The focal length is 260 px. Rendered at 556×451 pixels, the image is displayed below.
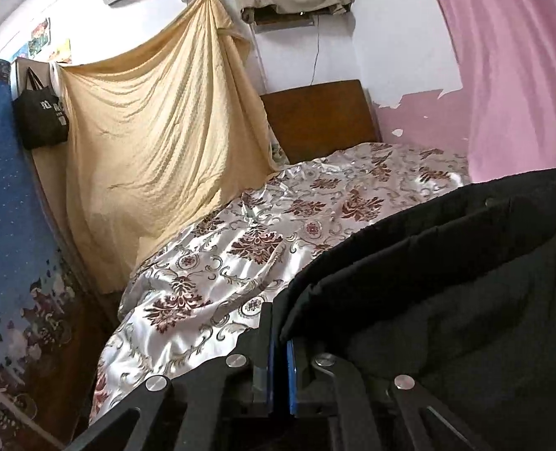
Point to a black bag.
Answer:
(41, 117)

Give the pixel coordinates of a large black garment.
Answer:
(469, 287)

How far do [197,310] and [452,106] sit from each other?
132.9 cm

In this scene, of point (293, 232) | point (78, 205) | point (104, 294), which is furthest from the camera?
point (104, 294)

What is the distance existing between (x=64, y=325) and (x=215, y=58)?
1498 mm

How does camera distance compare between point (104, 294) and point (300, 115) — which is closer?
point (104, 294)

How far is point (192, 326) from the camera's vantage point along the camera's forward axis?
45.9 centimetres

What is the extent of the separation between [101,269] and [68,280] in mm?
236

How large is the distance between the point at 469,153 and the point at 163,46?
1.69 metres

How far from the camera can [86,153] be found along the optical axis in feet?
3.31

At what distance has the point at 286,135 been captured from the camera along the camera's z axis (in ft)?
5.08

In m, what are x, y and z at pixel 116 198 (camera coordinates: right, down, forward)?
(-0.719, -0.133, 0.984)

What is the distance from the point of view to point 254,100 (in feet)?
4.70

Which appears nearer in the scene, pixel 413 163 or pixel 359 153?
pixel 413 163

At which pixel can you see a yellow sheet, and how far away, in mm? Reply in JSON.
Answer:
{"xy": [156, 142], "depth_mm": 1131}

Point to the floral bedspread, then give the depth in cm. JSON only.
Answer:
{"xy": [281, 221], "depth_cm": 84.9}

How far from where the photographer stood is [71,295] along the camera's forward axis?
78.7 centimetres

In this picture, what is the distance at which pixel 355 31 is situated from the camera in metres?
1.40

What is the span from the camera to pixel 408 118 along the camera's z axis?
1317mm

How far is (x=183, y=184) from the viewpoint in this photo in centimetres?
111.1

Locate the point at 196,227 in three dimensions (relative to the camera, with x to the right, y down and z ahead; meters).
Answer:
(-0.286, 0.004, 0.875)
